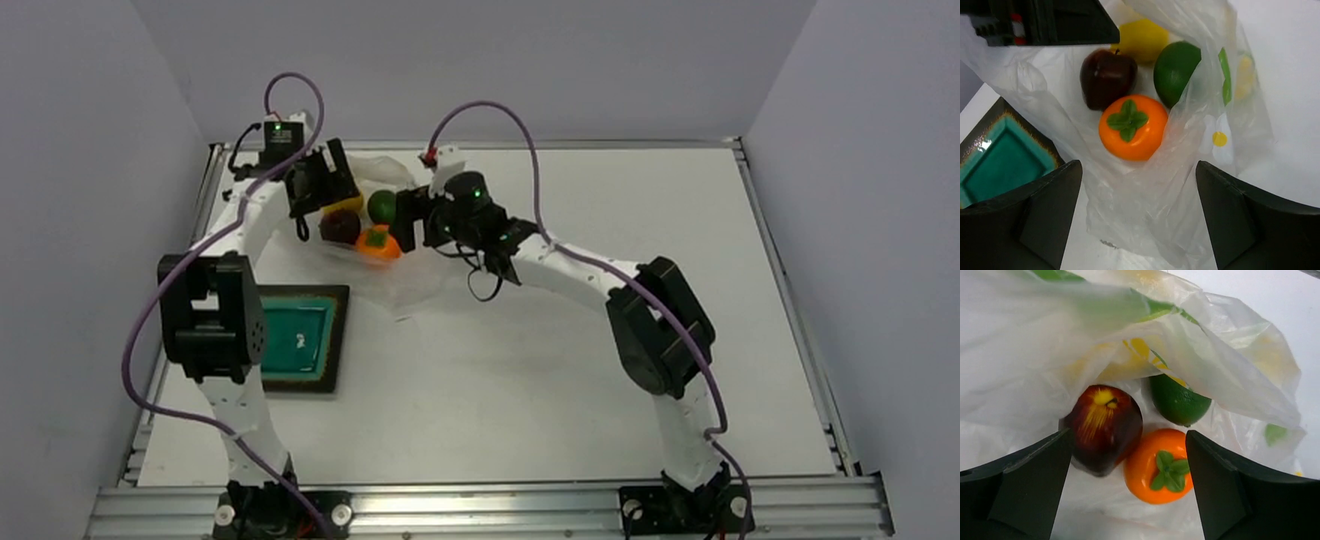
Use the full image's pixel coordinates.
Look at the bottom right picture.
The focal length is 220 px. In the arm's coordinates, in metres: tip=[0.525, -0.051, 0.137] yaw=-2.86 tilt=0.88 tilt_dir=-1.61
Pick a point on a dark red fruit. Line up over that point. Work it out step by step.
Dark red fruit: pixel (1105, 427)
Going straight down, the gripper lands at: (1118, 427)
Error right in the image ≈ -0.011 m
Error up in the image ≈ 0.001 m
Image right, in the arm's axes = (cos(yaw), sin(yaw)) = (cos(-2.86), sin(-2.86)) = (-0.961, -0.278)
Image up, in the arm's axes = (-sin(yaw), cos(yaw)) = (0.278, -0.961)
Move = error right × image right + error up × image up = -0.011 × (-0.961, -0.278) + 0.001 × (0.278, -0.961) = (0.011, 0.002) m
Target = tip + move = (0.525, -0.051) + (0.011, 0.002) = (0.536, -0.049) m
Distance to move = √(0.011² + 0.002²) = 0.011 m
Lined up before moving (within 0.02 m)? 0.011 < 0.02, so yes
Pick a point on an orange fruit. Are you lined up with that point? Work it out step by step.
Orange fruit: pixel (1160, 466)
Going straight down, the gripper lands at: (1118, 427)
Error right in the image ≈ 0.049 m
Error up in the image ≈ -0.045 m
Image right, in the arm's axes = (cos(yaw), sin(yaw)) = (cos(-2.86), sin(-2.86)) = (-0.961, -0.278)
Image up, in the arm's axes = (-sin(yaw), cos(yaw)) = (0.278, -0.961)
Move = error right × image right + error up × image up = 0.049 × (-0.961, -0.278) + (-0.045) × (0.278, -0.961) = (-0.060, 0.030) m
Target = tip + move = (0.525, -0.051) + (-0.060, 0.030) = (0.465, -0.021) m
Distance to move = √((-0.060)² + 0.030²) = 0.067 m
Lined up (within 0.02 m)? 0.067 ≥ 0.02, so no
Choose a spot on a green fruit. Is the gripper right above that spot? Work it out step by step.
Green fruit: pixel (1179, 400)
Going straight down, the gripper lands at: (1118, 427)
Error right in the image ≈ 0.066 m
Error up in the image ≈ 0.020 m
Image right, in the arm's axes = (cos(yaw), sin(yaw)) = (cos(-2.86), sin(-2.86)) = (-0.961, -0.278)
Image up, in the arm's axes = (-sin(yaw), cos(yaw)) = (0.278, -0.961)
Move = error right × image right + error up × image up = 0.066 × (-0.961, -0.278) + 0.020 × (0.278, -0.961) = (-0.058, -0.038) m
Target = tip + move = (0.525, -0.051) + (-0.058, -0.038) = (0.467, -0.089) m
Distance to move = √((-0.058)² + (-0.038)²) = 0.069 m
Lined up (within 0.02 m)? 0.069 ≥ 0.02, so no
